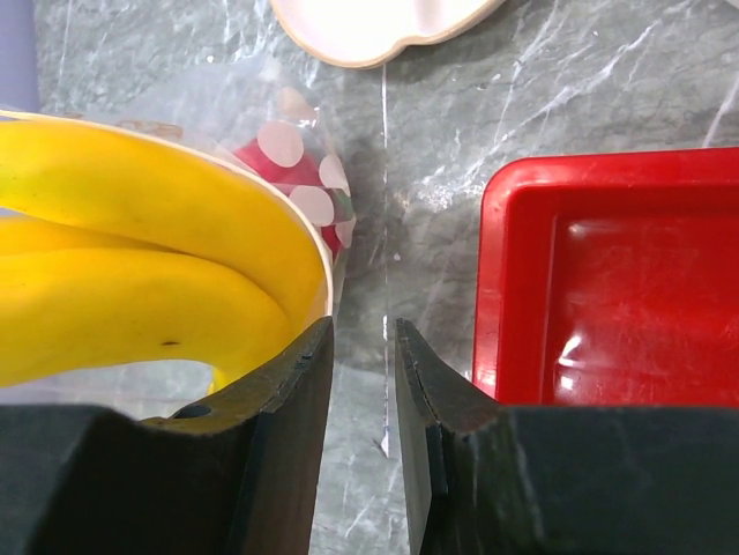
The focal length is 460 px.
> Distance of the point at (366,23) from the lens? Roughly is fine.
29 cm
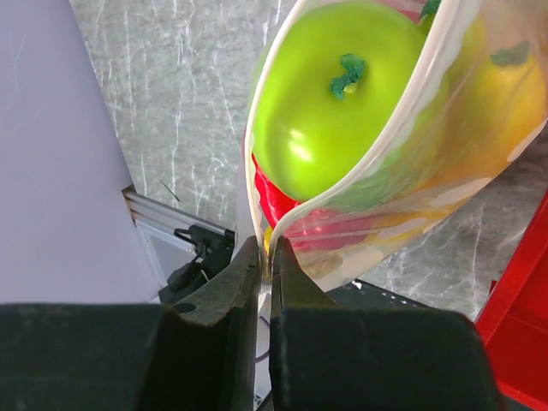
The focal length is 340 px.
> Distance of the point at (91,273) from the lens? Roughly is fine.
67 cm
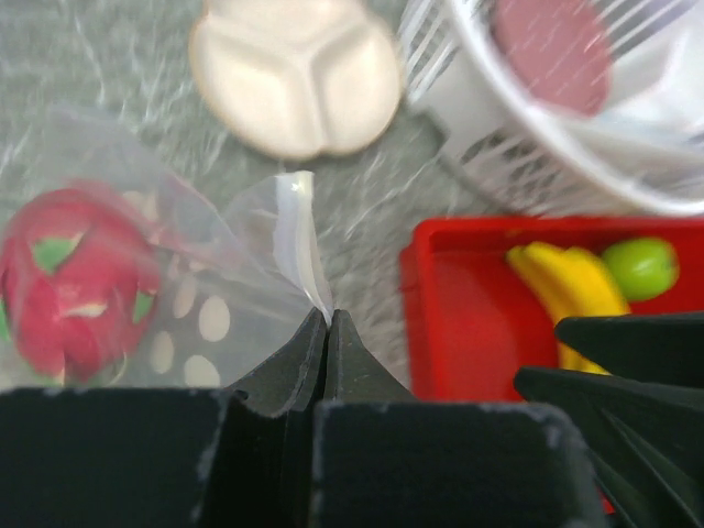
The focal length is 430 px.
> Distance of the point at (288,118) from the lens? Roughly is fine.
42 cm
